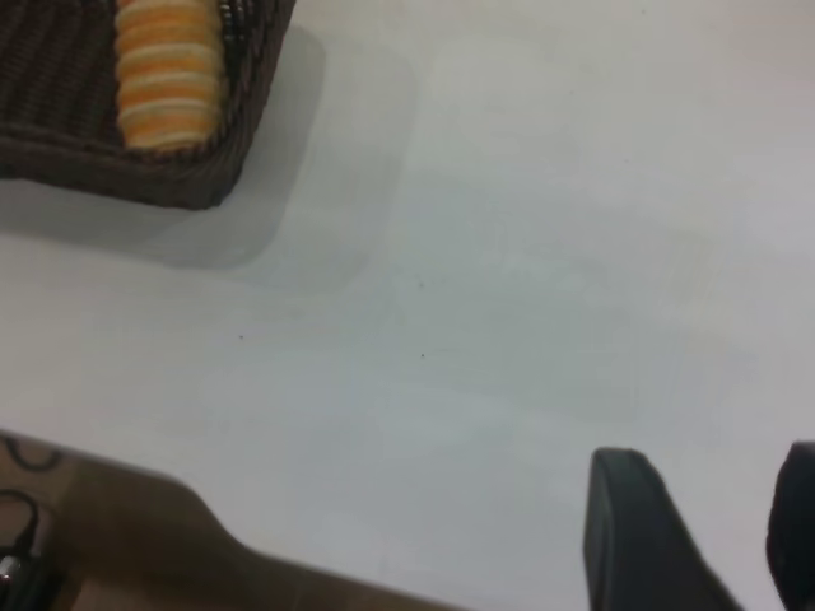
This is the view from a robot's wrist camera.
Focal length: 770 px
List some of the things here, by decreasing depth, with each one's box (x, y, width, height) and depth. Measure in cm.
- brown wicker basket: [0, 0, 294, 209], 49.9 cm
- bread loaf: [116, 0, 109, 150], 45.4 cm

